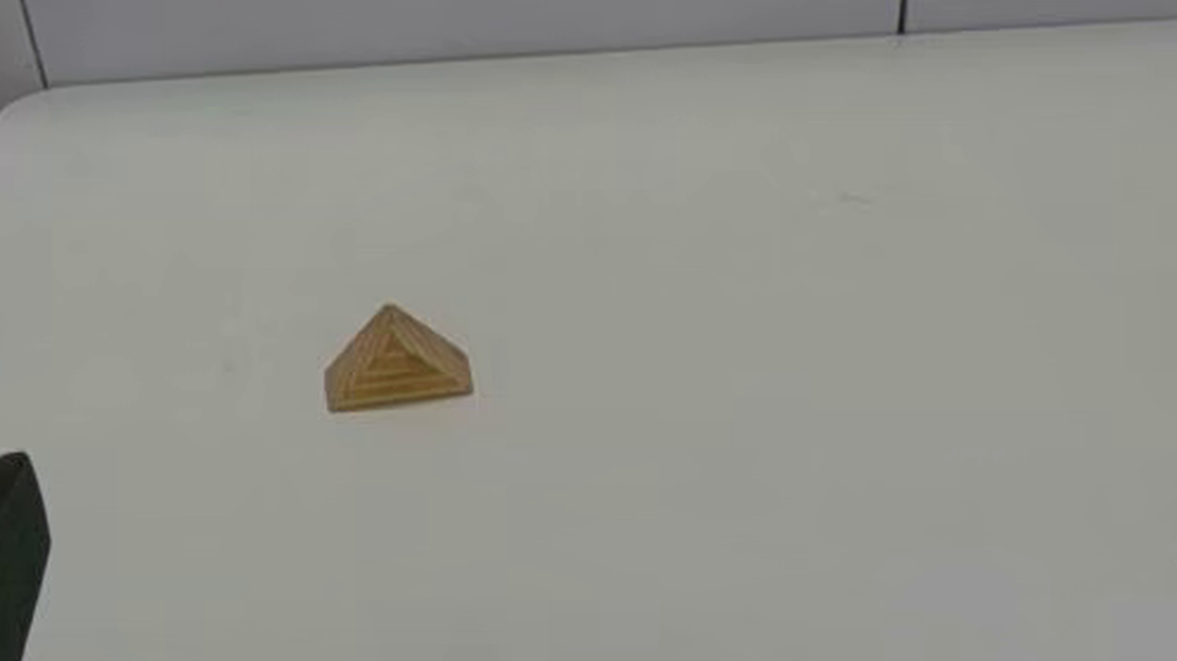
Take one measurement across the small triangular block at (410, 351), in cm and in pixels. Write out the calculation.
True span ≈ 4.2 cm
Edge pixels: (330, 362), (455, 346)
Span in pixels = √((455 - 330)² + (362 - 346)²) = 126 px
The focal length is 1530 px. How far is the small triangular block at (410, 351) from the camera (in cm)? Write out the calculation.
Depth = focal length · true span / span in pixels = 1530 · 4.2 / 126 = 51.0 cm
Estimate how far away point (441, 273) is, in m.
0.566
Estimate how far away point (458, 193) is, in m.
0.614
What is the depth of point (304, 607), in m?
0.431
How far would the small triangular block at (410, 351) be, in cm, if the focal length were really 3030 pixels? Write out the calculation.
Depth = focal length · true span / span in pixels = 3030 · 4.2 / 126 = 101.0 cm
